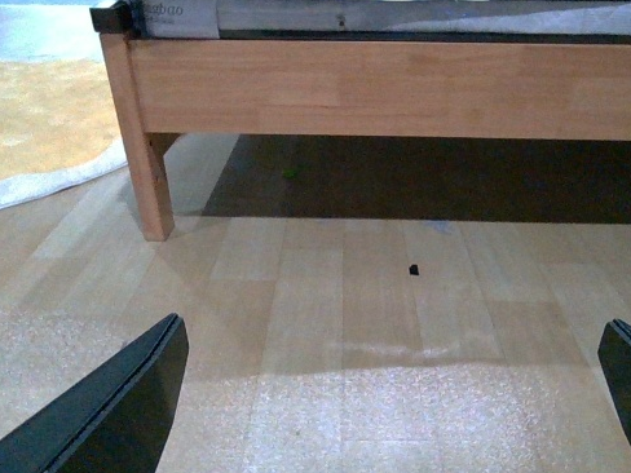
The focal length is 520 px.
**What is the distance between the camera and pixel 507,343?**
about 809 mm

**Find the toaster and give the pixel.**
I'd need a view that shows the toaster, and this one doesn't.

